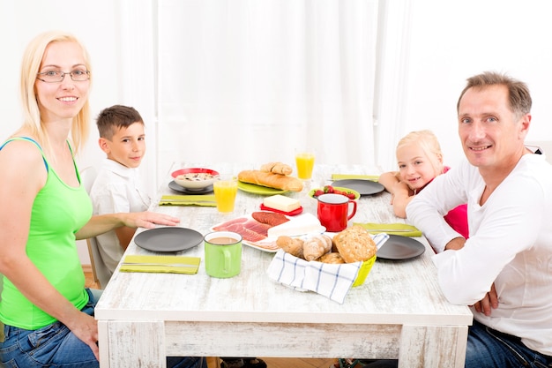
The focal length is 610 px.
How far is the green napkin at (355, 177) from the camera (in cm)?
251.0
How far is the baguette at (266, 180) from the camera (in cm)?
228.1
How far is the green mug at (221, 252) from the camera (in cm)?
151.9
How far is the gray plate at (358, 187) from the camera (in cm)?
237.8
